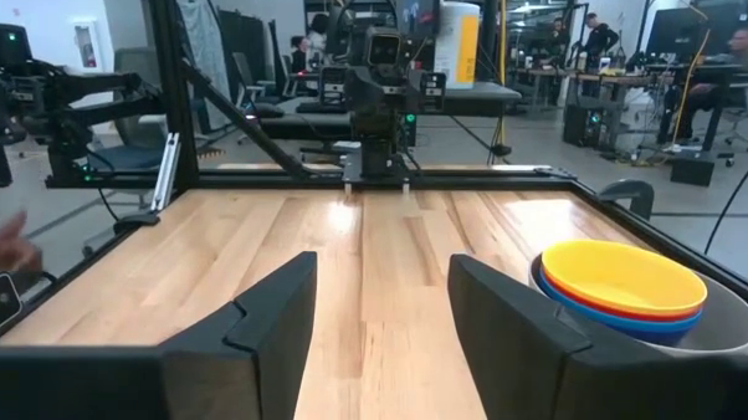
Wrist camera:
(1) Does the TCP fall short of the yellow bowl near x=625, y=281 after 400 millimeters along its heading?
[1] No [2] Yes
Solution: 1
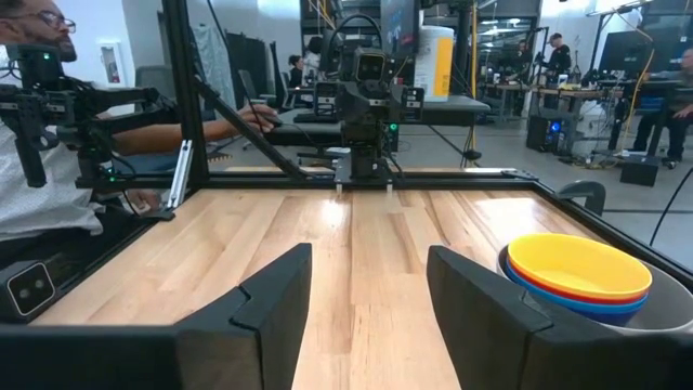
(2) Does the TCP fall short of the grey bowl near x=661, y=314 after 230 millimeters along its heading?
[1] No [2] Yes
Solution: 1
